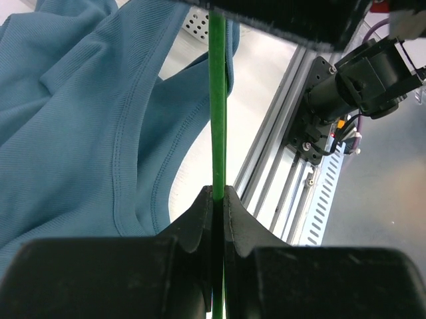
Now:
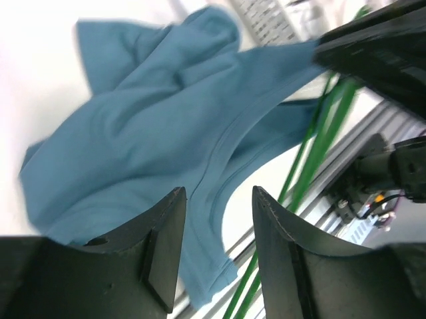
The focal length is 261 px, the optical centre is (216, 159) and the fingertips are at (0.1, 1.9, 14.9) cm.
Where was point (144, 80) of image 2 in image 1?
[4, 100]
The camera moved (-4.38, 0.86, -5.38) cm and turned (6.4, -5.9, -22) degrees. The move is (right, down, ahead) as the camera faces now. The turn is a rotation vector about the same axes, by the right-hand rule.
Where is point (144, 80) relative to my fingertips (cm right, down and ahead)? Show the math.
Match in image 1: (4, 100)
Lens distortion: small
Without the rotation = (4, 100) rotated by (-6.4, 5.9, 22) degrees = (78, 70)
Disparity in x = 78 − 144 = -66 px
Pixels from centre = 78 − 216 = -138 px
Depth = (focal length × move right − pixels from centre × move ahead) / disparity = (261 × (-4.38) − (-138) × (-5.38)) / (-66) = (-1143.18 − 742.44) / (-66) = -1885.62 / (-66) = 28.6 cm
Right of the camera = (x − centre x) × depth / focal length = (144 − 216) × 28.6 / 261 = -7.9 cm
Down from the camera = (y − centre y) × depth / focal length = (80 − 159) × 28.6 / 261 = -8.7 cm
From the fingertips = (right, down, depth) − fingertips = (-7.9, -8.7, 28.6) − (0.1, 1.9, 14.9) = (-8.0, -10.6, 13.7) cm
Between the fingers? no
